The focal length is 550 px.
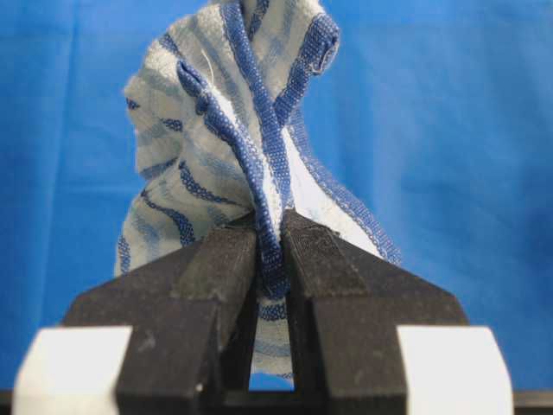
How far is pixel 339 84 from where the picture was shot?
54.4cm

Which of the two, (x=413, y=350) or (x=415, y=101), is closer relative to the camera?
(x=413, y=350)

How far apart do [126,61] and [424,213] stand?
323mm

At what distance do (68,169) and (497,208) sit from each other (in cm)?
40.8

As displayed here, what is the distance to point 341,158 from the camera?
0.529 meters

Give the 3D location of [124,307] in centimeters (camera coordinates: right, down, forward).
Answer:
(-2.3, 1.7, 9.0)

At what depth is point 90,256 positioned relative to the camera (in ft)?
1.631

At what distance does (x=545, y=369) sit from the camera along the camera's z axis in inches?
19.16

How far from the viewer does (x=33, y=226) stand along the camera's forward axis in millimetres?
505

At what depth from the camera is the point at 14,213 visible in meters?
0.505

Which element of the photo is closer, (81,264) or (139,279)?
(139,279)

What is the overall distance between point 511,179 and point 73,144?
0.422 metres

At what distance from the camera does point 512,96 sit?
21.49 inches

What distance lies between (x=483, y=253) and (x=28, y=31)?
19.35 inches

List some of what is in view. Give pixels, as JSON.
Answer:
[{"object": "towel", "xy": [233, 147]}]

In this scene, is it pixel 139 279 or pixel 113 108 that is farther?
pixel 113 108

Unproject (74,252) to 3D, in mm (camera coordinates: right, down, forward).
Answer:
(-175, 45, 500)

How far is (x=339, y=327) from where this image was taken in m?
0.085
